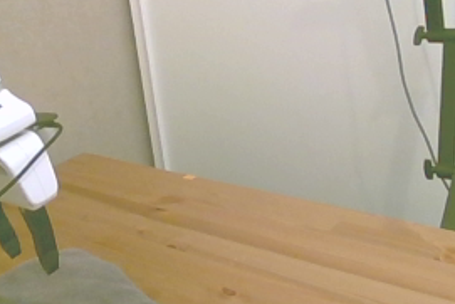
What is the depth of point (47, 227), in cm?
74.1
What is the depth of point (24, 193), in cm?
67.7
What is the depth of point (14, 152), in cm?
67.2
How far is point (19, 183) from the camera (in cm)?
67.3
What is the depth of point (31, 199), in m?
0.678
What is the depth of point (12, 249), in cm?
81.9
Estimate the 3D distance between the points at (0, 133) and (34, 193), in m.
0.071
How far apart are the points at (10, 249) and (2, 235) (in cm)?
2.2
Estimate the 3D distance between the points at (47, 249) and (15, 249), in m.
0.095
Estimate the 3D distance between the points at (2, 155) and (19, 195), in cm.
5.4
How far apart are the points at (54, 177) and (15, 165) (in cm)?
4.5
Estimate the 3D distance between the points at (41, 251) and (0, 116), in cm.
16.7
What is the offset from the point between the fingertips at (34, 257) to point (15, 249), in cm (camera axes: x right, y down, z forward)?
-2.9, -0.3, 2.8
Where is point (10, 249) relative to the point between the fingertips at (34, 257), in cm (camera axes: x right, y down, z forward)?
-3.4, -0.4, 2.3
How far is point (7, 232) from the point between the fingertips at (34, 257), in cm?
4.9
